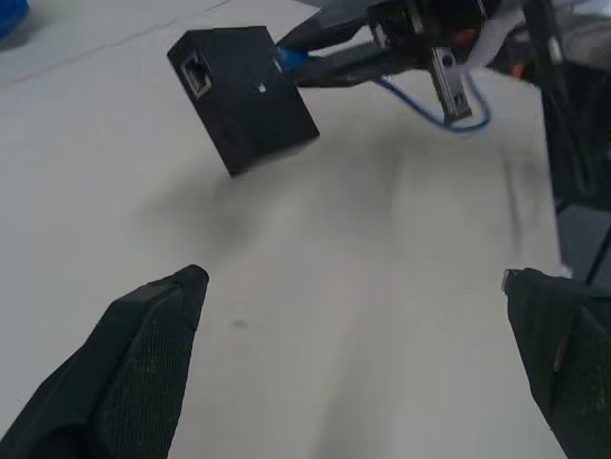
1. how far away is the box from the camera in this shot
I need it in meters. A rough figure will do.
0.19
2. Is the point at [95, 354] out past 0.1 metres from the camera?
No
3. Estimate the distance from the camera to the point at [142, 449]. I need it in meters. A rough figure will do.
0.07
